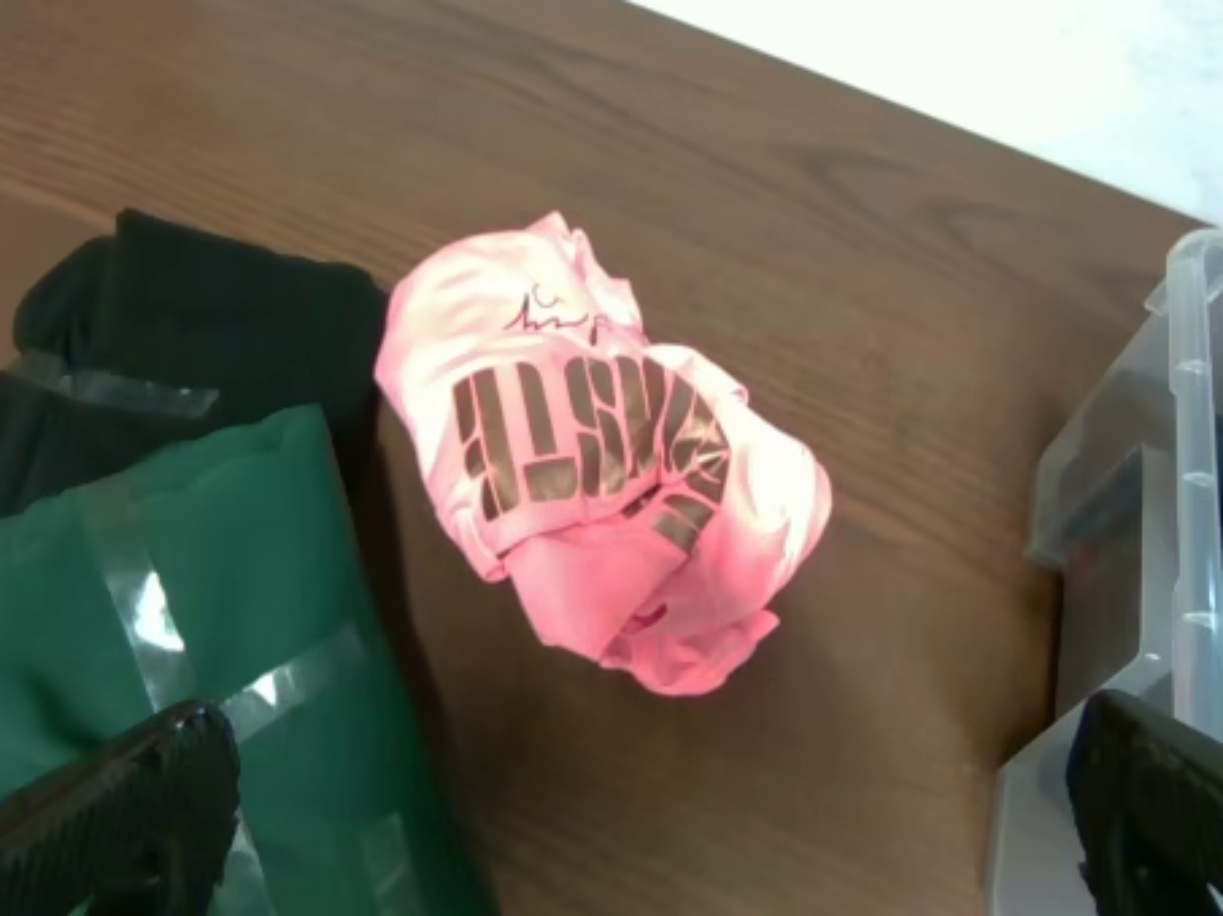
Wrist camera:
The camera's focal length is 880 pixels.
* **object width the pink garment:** 121 mm
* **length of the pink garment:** 209 mm
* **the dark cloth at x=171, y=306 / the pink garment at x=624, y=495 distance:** 187 mm
